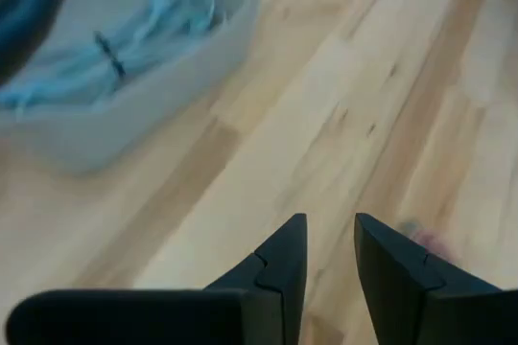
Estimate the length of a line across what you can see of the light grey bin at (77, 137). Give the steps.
Real size ≈ 16.4 cm
Edge pixels: (27, 149), (251, 38)
Size in the image = sqrt((251 - 27)^2 + (149 - 38)^2) = 250 px
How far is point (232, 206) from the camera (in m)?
0.217
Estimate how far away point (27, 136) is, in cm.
14.8
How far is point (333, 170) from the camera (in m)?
0.249
